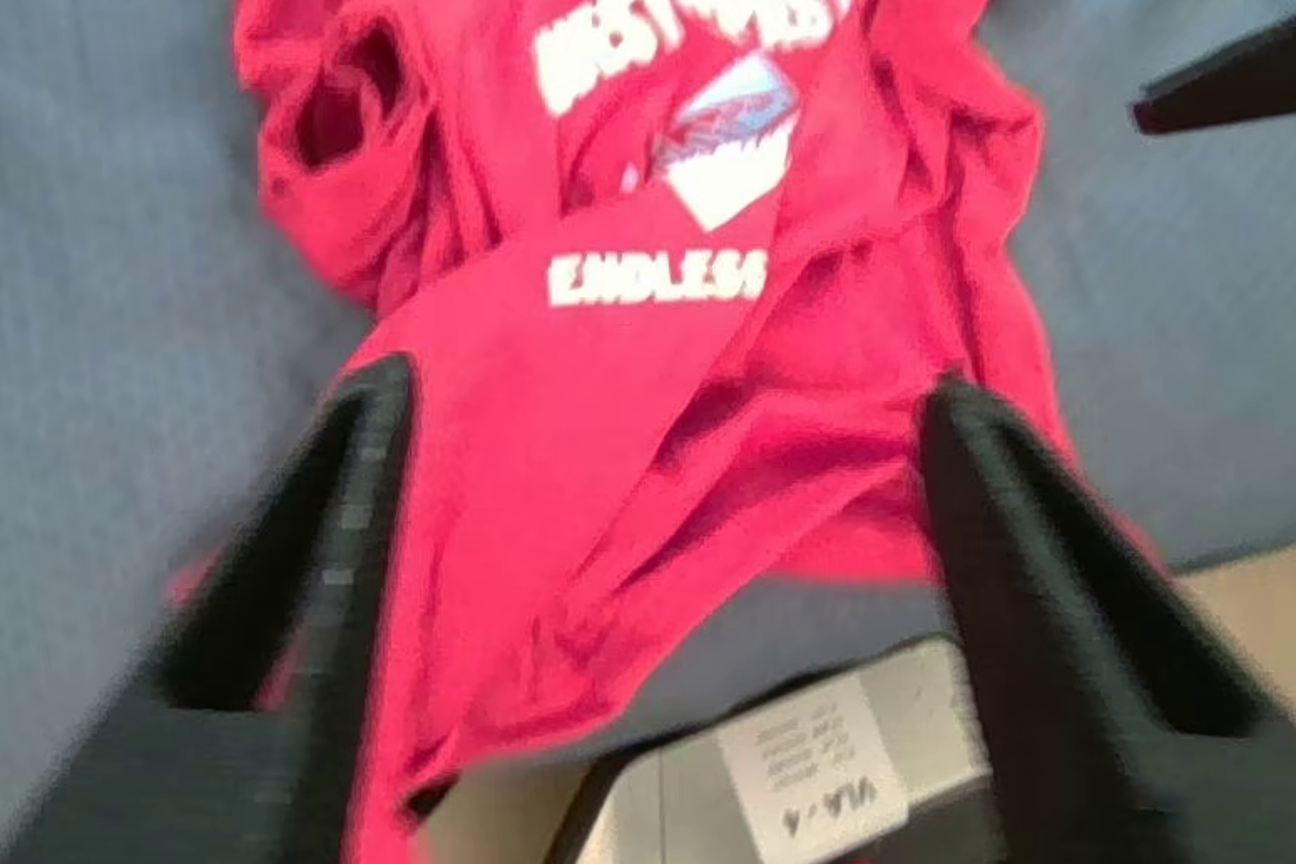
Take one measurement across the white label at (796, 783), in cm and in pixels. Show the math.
Physical size ~ 9.6 cm
Opposite edges: (741, 807), (883, 747)
Apparent size = sqrt((883 - 741)**2 + (807 - 747)**2) = 154 px
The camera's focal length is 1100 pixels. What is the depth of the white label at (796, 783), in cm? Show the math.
Depth = focal length * physical size / apparent size = 1100 * 9.6 / 154 = 68.6 cm
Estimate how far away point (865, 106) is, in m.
0.331
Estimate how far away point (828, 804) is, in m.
0.659
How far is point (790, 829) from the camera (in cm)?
65.3
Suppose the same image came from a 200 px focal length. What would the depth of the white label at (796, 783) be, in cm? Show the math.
Depth = focal length * physical size / apparent size = 200 * 9.6 / 154 = 12.5 cm
